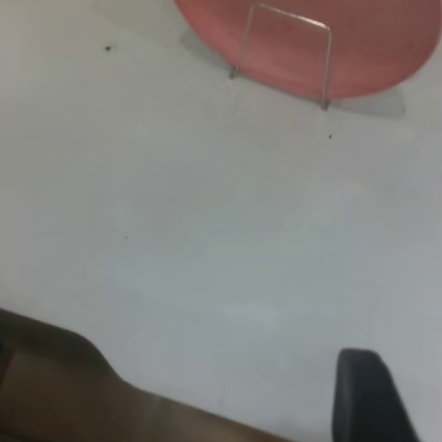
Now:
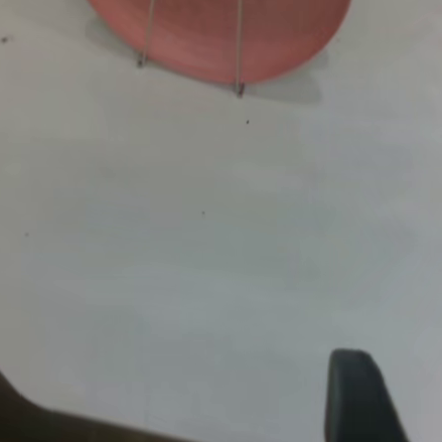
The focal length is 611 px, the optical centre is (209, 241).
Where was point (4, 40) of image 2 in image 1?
[108, 49]
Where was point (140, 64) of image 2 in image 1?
[232, 76]
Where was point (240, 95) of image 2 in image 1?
[325, 109]
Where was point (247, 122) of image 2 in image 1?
[329, 136]
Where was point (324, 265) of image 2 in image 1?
[391, 281]
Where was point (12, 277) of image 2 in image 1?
[113, 275]
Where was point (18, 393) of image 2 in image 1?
[116, 375]
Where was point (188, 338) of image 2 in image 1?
[261, 340]
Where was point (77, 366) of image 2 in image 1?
[164, 357]
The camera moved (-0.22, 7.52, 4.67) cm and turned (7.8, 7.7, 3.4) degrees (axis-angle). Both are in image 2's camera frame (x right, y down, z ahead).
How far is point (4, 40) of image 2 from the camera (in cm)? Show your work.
Match in image 1: (108, 49)
Lens distortion: small
Corrected for the turn = (108, 49) rotated by (-7.8, -7.7, -3.4) degrees = (17, 141)
Disparity in y = 141 - 40 = 101 px
Pixels from centre = 141 - 241 = -100 px
Depth = (focal length * move down - pixels from centre * move ahead) / disparity = (611 * 7.52 - (-100) * 4.67) / 101 = (4594.72 - (-467)) / 101 = 5061.72 / 101 = 50.1 cm
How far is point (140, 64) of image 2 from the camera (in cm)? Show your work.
Match in image 1: (232, 76)
Lens distortion: small
Corrected for the turn = (232, 76) rotated by (-7.8, -7.7, -3.4) degrees = (143, 163)
Disparity in y = 163 - 64 = 99 px
Pixels from centre = 163 - 241 = -78 px
Depth = (focal length * move down - pixels from centre * move ahead) / disparity = (611 * 7.52 - (-78) * 4.67) / 99 = (4594.72 - (-364.26)) / 99 = 4958.98 / 99 = 50.1 cm
